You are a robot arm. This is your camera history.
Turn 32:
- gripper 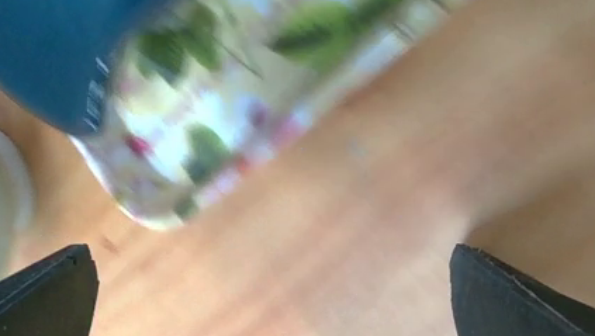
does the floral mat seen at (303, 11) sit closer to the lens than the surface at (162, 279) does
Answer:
yep
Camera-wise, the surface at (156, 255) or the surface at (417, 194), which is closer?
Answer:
surface at (417, 194)
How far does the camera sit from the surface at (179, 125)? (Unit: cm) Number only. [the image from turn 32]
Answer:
18.8
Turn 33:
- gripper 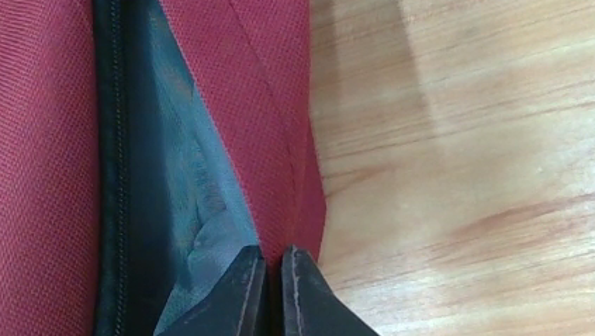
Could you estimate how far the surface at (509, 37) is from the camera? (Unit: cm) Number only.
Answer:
17.2
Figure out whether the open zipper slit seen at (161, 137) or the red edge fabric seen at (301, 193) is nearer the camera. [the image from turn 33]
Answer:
red edge fabric
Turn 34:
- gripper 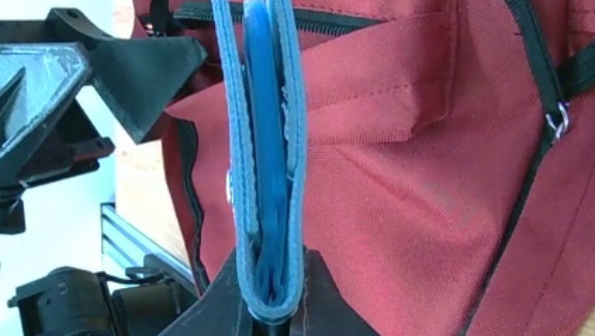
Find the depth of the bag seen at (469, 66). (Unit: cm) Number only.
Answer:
21.6
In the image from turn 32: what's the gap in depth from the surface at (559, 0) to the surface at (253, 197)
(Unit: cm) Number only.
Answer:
5.9
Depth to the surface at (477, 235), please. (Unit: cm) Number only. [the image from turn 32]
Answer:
15.1
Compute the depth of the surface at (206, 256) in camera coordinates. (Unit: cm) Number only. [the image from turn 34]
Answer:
41.6
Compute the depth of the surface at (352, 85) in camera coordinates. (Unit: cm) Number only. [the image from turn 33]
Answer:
19.0
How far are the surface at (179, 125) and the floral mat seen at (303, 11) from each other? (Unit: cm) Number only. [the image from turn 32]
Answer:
5.6
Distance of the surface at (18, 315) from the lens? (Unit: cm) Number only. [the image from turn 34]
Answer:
50.3
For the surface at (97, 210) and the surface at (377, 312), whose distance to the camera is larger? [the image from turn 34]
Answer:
surface at (97, 210)
